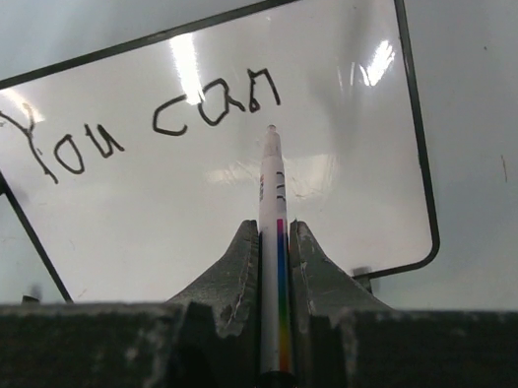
How far apart sideways are the gripper tips and the whiteboard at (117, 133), and in what direction, in mm? -> 108 millimeters left
Estimate the distance between the fingertips and the marker. Answer in mm. -> 68 millimeters
Estimate how far from the lens the whiteboard is. Answer in mm. -> 284 millimeters
